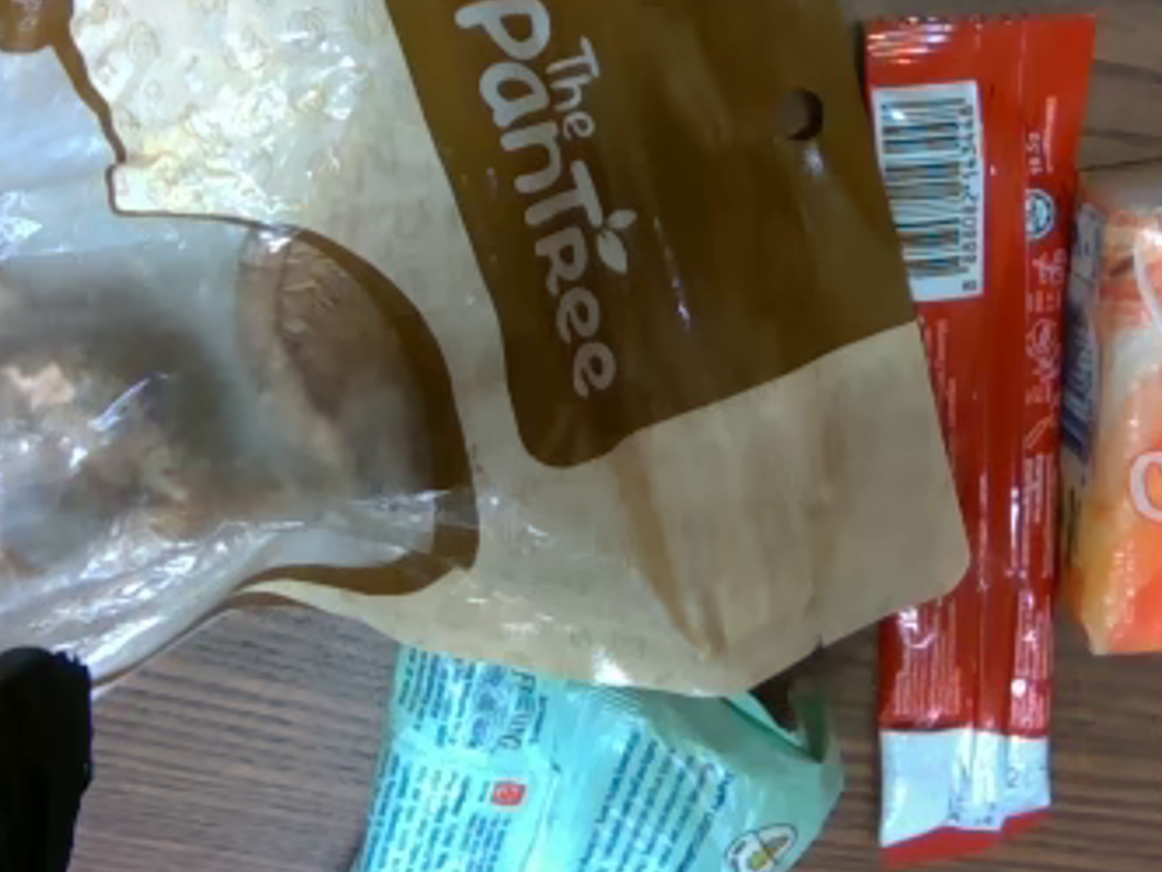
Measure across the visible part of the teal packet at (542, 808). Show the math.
Actual size ~ 7.4 cm
Edges: (377, 790), (815, 839)
Size in the image = sqrt((815 - 377)**2 + (839 - 790)**2) = 441 px
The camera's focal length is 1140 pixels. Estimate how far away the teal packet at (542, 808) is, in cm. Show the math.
Distance from the camera = focal length * actual size / size in the image = 1140 * 7.4 / 441 = 19.1 cm
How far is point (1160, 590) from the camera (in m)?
0.174
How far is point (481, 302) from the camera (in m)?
0.149
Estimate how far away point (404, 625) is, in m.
0.180
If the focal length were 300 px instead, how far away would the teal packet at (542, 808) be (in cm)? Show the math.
Distance from the camera = focal length * actual size / size in the image = 300 * 7.4 / 441 = 5.0 cm
